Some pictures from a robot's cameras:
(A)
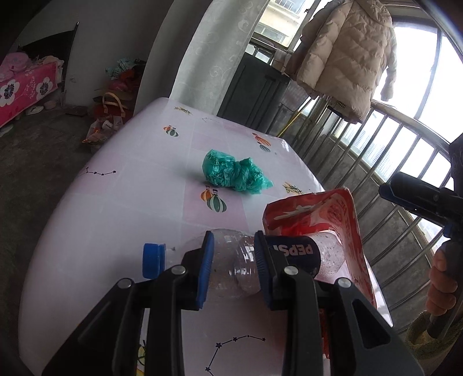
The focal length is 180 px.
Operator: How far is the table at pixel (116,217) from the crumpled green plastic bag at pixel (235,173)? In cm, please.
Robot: About 18.3 cm
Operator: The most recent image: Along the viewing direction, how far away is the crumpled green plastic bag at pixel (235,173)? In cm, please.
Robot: About 28.0 cm
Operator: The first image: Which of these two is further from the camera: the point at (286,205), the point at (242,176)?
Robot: The point at (242,176)
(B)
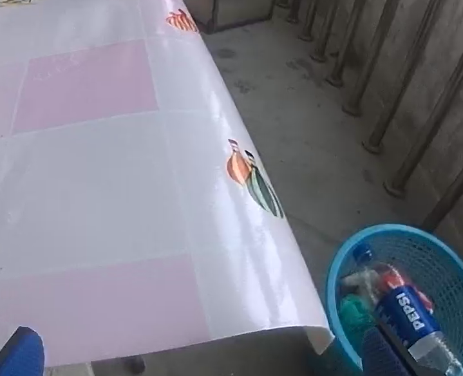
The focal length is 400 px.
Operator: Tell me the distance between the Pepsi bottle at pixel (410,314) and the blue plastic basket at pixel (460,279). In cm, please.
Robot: About 16.7 cm
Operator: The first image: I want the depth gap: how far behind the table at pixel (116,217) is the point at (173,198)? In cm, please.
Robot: About 6.2 cm
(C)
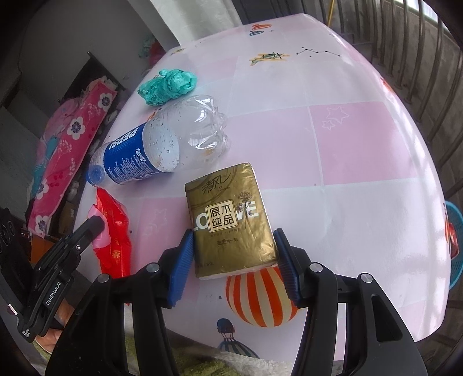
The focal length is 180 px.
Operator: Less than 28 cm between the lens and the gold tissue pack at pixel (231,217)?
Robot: Yes
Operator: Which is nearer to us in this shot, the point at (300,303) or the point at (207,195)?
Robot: The point at (300,303)
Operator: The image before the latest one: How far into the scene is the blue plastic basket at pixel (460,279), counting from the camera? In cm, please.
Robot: About 49.0 cm
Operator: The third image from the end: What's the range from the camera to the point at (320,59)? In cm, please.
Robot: About 61.9 cm
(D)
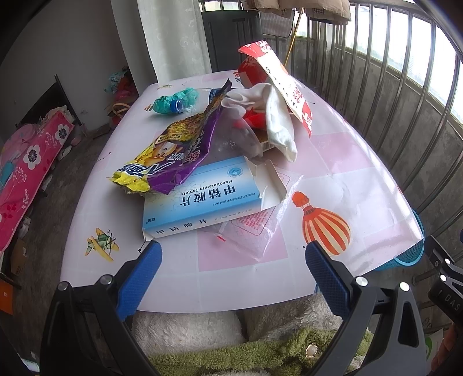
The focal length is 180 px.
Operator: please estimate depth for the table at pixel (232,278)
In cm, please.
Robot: About 15.2 cm
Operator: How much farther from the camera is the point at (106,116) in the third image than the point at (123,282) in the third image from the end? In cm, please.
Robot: 168.7 cm
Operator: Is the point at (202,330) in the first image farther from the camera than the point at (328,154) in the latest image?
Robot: No
